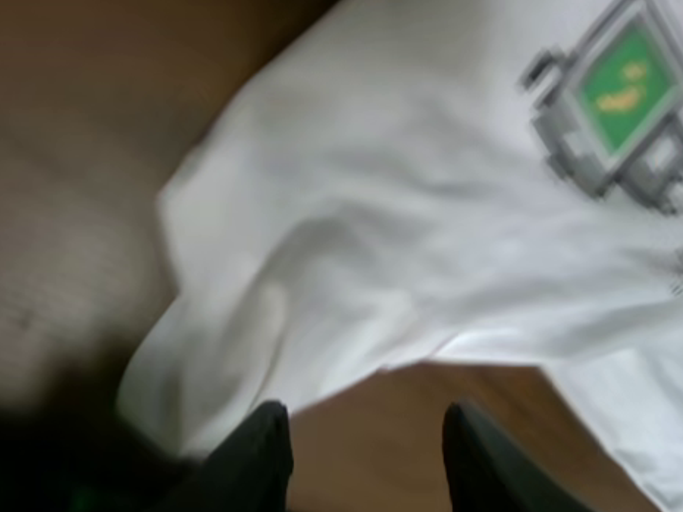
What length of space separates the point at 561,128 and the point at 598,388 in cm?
19.4

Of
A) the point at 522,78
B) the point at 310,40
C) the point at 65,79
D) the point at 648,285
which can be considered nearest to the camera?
the point at 65,79

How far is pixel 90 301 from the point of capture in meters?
0.237

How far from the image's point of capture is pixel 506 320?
0.999ft

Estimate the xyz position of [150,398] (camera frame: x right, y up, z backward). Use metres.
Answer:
(-0.101, -0.075, -0.257)

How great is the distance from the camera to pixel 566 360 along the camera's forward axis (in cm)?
32.7

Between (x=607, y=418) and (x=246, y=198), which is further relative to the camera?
(x=607, y=418)

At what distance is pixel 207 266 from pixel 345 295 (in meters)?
0.077

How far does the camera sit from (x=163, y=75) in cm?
22.1

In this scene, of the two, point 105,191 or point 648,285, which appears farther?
point 648,285

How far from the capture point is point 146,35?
21.5 cm

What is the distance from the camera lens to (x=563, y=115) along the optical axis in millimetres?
278

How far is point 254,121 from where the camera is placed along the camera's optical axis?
0.236m

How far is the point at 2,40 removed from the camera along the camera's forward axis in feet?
0.665

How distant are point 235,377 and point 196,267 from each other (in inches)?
2.63

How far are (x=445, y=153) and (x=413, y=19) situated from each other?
71 millimetres

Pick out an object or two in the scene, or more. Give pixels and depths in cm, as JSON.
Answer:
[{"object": "shirt", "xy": [453, 242], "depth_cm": 28.0}]

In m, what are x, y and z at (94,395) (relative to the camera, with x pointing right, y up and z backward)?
(-0.126, -0.071, -0.249)
